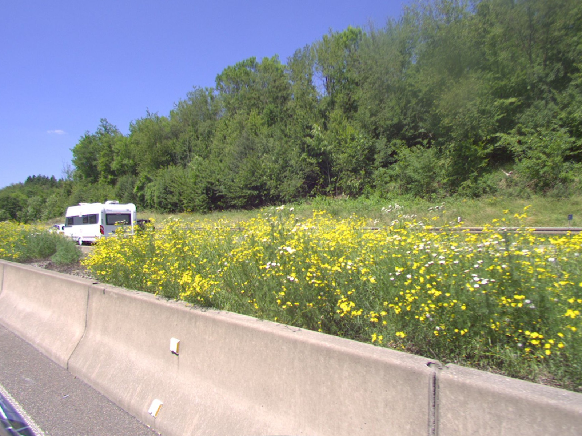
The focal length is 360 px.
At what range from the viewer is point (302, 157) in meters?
38.2

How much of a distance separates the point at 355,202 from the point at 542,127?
1525cm

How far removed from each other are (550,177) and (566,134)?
5.02 metres

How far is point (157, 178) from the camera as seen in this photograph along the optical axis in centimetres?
5445

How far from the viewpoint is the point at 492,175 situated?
30722 mm

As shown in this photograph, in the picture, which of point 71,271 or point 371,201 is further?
point 371,201

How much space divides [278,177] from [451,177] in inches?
665

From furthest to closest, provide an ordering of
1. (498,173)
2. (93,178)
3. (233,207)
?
(93,178) → (233,207) → (498,173)

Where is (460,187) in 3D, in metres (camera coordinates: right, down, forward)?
(14.34, -2.54, 31.18)

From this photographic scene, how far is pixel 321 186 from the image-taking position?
4138 cm

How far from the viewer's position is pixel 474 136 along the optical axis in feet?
102

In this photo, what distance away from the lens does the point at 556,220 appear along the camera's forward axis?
2048 cm

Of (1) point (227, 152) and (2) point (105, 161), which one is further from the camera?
(2) point (105, 161)

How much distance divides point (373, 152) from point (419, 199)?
10.5 m

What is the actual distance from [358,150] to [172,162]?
1496 inches

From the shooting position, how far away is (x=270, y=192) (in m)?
38.3

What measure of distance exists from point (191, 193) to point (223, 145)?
7.49 meters

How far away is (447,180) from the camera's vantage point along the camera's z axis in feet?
94.2

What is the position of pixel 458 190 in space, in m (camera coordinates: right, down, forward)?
(12.87, -2.04, 28.32)

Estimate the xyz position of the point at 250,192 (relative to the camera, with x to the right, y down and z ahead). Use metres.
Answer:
(-4.33, -2.61, 38.48)

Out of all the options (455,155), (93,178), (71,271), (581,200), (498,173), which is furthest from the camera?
(93,178)

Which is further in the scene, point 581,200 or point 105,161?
point 105,161

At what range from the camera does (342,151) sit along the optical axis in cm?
3678
